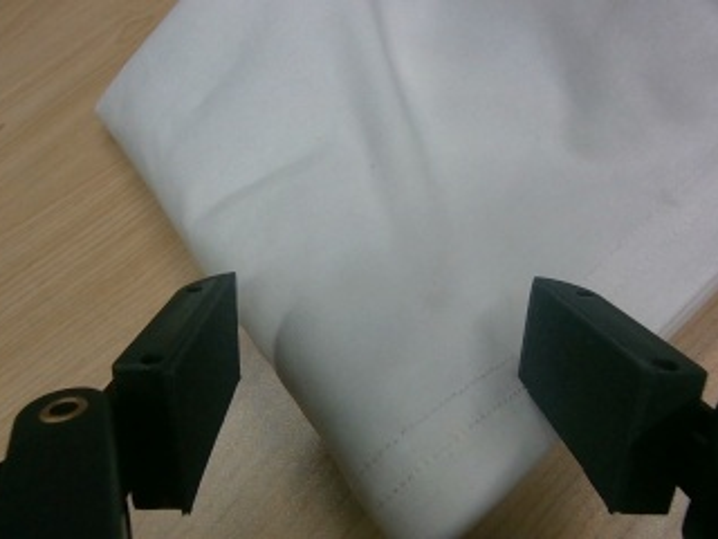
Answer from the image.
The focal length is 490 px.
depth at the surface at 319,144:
13.1 centimetres
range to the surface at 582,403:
7.6 centimetres
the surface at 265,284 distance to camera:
10.4 centimetres
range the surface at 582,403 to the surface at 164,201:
12.3 centimetres
